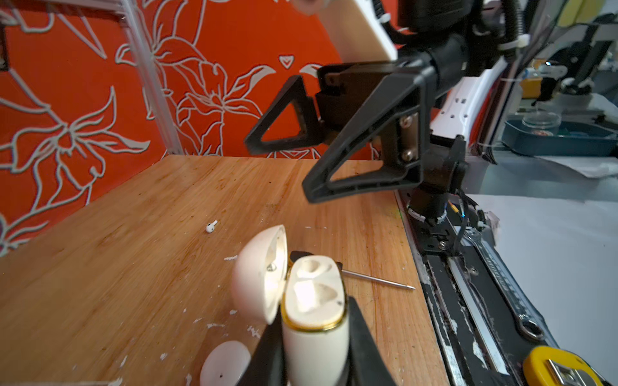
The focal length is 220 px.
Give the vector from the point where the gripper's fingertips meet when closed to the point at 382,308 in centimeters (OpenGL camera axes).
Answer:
(9.0, -9.9, -18.8)

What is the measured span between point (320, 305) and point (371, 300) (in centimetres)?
26.2

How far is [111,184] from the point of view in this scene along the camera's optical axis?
1.936 feet

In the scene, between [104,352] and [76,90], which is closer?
[104,352]

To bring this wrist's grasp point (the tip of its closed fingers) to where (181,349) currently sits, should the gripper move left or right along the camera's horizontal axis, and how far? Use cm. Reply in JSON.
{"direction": "left", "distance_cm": 15.4}

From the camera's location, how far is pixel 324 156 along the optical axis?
116 mm

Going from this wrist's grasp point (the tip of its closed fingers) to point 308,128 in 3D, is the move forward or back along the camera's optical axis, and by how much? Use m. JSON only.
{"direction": "forward", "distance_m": 0.121}

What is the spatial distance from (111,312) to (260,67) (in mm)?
604

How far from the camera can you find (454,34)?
19.5 cm

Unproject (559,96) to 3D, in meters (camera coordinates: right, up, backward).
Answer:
(1.064, 0.361, -0.933)

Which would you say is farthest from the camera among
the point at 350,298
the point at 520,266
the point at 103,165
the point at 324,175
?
the point at 103,165

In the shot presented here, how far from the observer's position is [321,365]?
0.062 metres

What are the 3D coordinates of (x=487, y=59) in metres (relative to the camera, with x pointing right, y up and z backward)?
(0.169, 0.115, -0.211)

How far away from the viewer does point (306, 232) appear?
403mm

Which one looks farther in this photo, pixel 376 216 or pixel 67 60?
pixel 67 60

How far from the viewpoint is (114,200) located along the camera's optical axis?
0.515 meters

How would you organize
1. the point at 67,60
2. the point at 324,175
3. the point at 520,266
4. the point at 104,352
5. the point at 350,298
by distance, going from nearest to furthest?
the point at 350,298 < the point at 324,175 < the point at 104,352 < the point at 520,266 < the point at 67,60

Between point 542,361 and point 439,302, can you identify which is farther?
point 439,302

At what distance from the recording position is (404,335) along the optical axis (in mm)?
255

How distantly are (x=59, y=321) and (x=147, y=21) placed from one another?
2.302 ft

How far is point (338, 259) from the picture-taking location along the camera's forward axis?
13.71 inches

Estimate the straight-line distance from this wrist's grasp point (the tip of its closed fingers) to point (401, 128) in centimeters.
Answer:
10.4

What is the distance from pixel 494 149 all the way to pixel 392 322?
687 millimetres

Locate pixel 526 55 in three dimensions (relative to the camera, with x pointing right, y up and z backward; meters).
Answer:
(0.505, 0.289, -0.514)

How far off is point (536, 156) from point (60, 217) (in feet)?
4.051

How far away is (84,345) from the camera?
25.9cm

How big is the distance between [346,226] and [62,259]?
0.498 m
